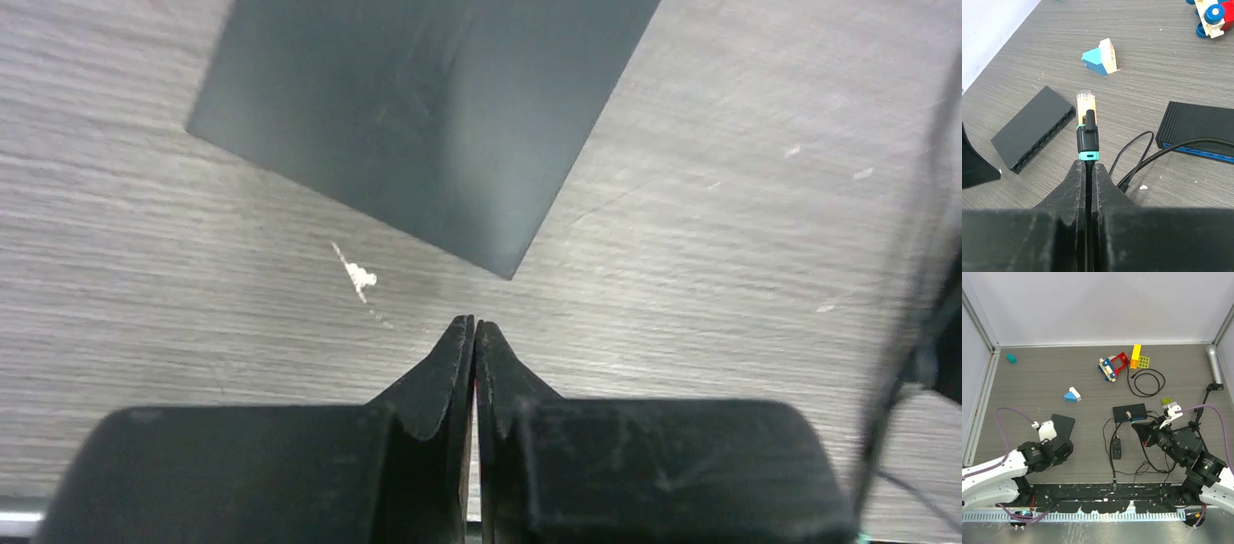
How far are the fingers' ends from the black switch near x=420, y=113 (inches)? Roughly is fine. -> about 3 inches
